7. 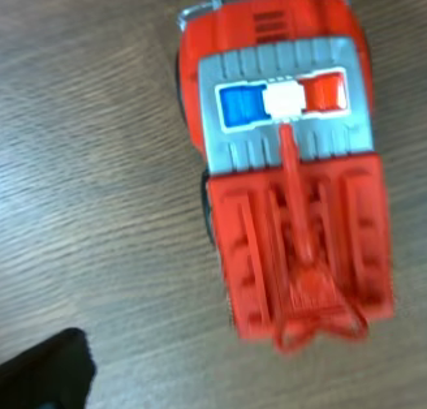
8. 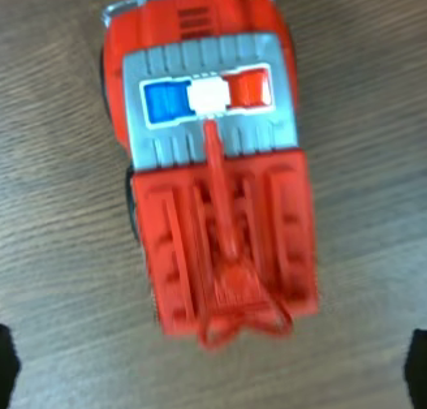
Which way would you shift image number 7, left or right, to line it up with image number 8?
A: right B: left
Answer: B
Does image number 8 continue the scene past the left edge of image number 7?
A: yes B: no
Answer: B
